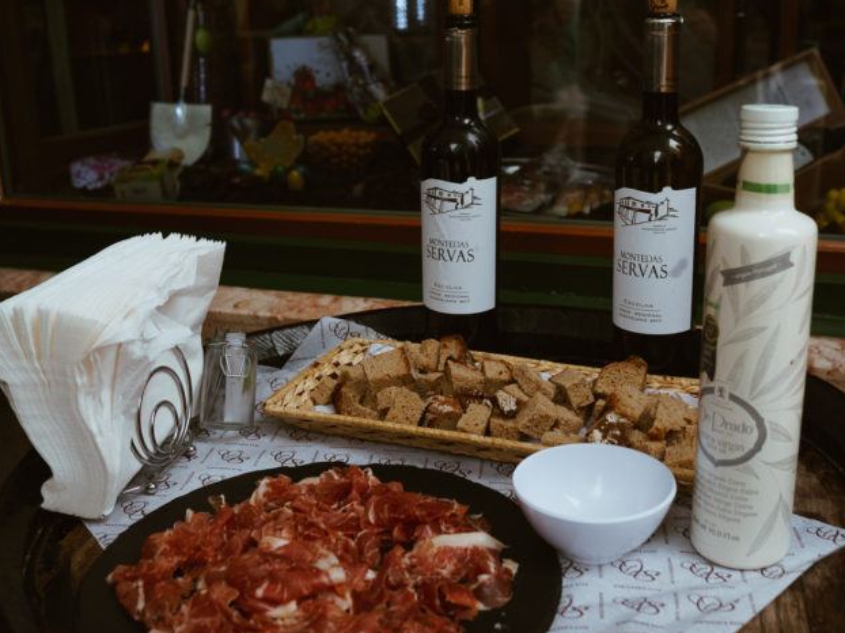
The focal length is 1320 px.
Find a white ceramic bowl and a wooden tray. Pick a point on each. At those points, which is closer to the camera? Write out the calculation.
White ceramic bowl: at (594, 497), depth ≈ 97.4 cm
Wooden tray: at (421, 435), depth ≈ 107.7 cm
Depths: 97.4 < 107.7
Closer: white ceramic bowl
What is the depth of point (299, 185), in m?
1.906
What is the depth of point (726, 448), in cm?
89.8
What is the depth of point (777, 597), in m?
0.889
